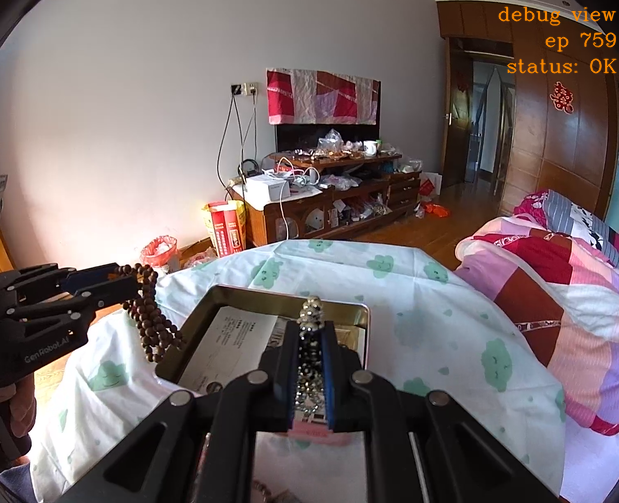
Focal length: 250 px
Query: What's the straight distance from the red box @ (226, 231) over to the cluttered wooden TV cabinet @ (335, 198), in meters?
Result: The cluttered wooden TV cabinet @ (335, 198) lies at a distance from the red box @ (226, 231) of about 0.658 metres.
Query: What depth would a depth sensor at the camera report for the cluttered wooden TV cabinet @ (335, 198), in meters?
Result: The cluttered wooden TV cabinet @ (335, 198) lies at roughly 1.464 metres from the camera.
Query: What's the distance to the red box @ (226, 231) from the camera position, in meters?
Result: The distance between the lens and the red box @ (226, 231) is 1.367 metres.
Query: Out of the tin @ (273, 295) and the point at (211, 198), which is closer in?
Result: Of the tin @ (273, 295) and the point at (211, 198), the lower depth value goes to the tin @ (273, 295).
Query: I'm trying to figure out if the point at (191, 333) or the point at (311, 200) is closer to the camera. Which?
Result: Measured from the camera, the closer of the point at (191, 333) and the point at (311, 200) is the point at (191, 333).
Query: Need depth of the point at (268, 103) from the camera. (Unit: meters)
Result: The camera sees the point at (268, 103) at a depth of 1.372 metres.
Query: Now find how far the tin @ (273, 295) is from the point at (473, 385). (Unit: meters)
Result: The distance of the point at (473, 385) from the tin @ (273, 295) is about 0.257 metres.
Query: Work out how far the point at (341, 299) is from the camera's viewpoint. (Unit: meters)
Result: The camera's distance to the point at (341, 299) comes out to 0.341 metres.
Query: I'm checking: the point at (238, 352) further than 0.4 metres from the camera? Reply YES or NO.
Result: NO.
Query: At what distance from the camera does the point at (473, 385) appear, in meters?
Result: The range from the camera to the point at (473, 385) is 0.203 metres.
